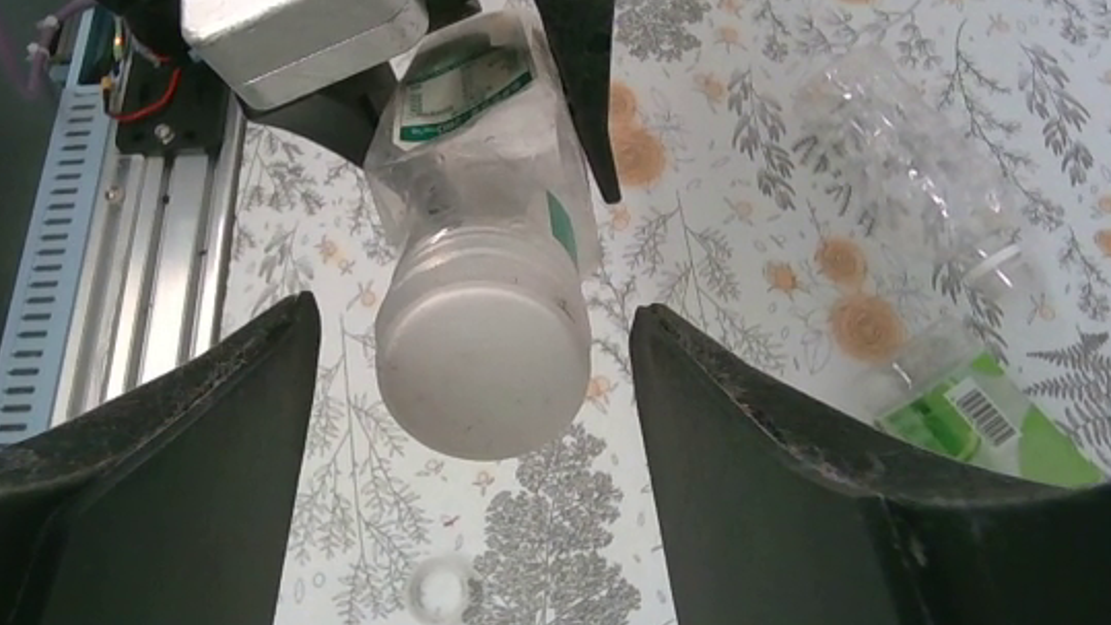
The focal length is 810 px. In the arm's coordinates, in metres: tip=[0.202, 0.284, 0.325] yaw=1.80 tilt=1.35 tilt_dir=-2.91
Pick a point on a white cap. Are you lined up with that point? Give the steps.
White cap: at (485, 337)
Where the gripper would land if lowered straight down: (472, 319)
Error right in the image ≈ 0.003 m
Error up in the image ≈ -0.005 m
Image right, in the arm's axes = (cos(yaw), sin(yaw)) = (cos(1.80), sin(1.80)) = (-0.227, 0.974)
Image up, in the arm's axes = (-sin(yaw), cos(yaw)) = (-0.974, -0.227)
Move = error right * image right + error up * image up = 0.003 * (-0.227, 0.974) + (-0.005) * (-0.974, -0.227) = (0.004, 0.004) m
New position = tip + move = (0.202, 0.284) + (0.004, 0.004) = (0.206, 0.288) m
Distance to move = sqrt(0.004^2 + 0.004^2) = 0.006 m
Lined up (within 0.02 m)? 0.006 < 0.02, so yes
